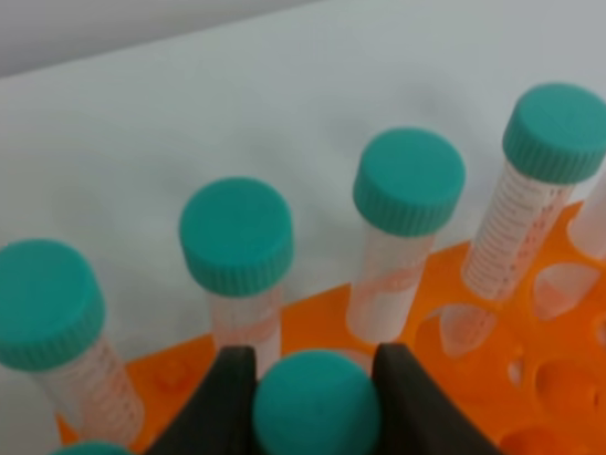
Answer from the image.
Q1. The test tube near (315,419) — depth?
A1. The camera is 0.102 m from the test tube near (315,419).

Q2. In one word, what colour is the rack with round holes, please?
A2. Orange

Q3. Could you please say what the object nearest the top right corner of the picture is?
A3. A clear tube with a teal cap

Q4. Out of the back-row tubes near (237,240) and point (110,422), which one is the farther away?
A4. Farther: point (110,422)

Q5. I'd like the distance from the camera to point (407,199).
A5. Around 0.118 m.

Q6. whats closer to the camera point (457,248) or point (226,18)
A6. Closer: point (457,248)

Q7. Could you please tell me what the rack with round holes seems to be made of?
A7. It seems to be made of plastic.

